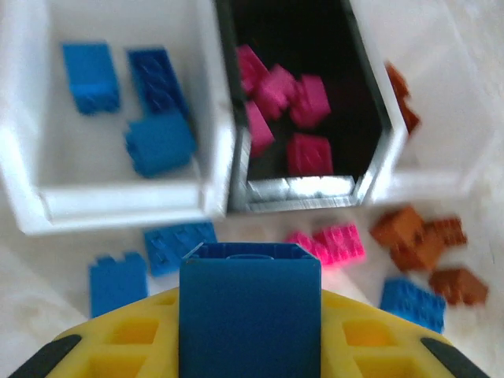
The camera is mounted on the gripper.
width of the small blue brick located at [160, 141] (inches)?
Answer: 2 inches.
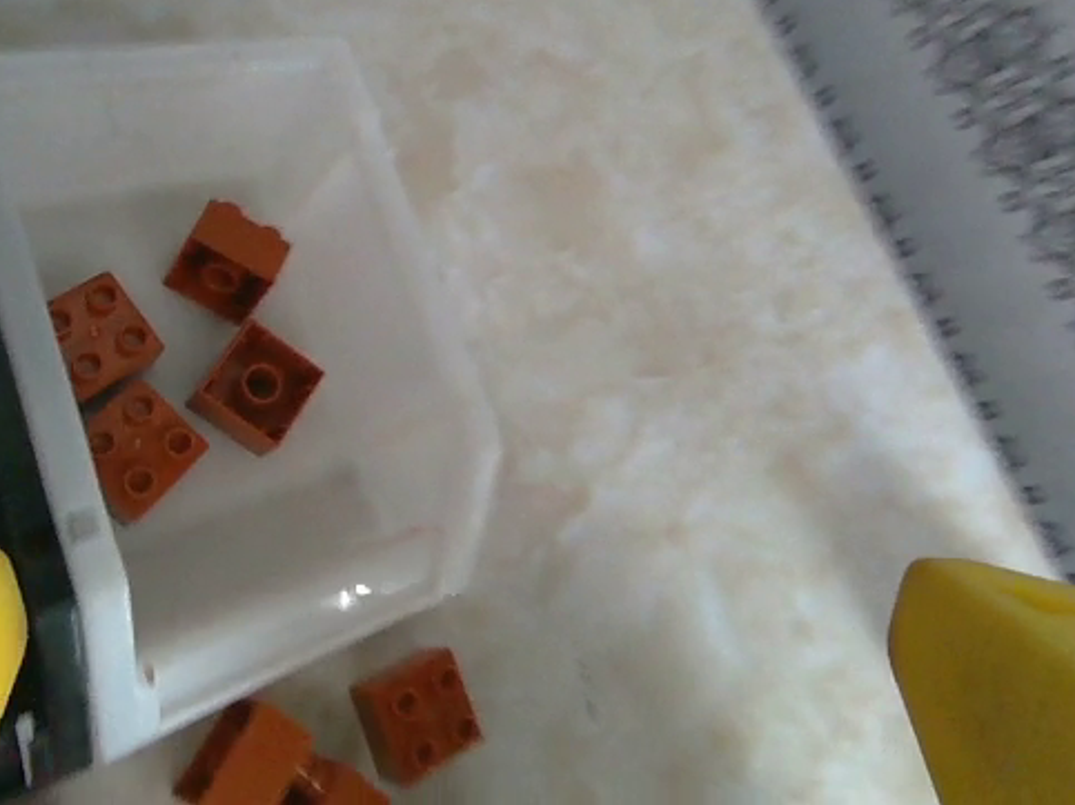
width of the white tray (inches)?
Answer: 5 inches.
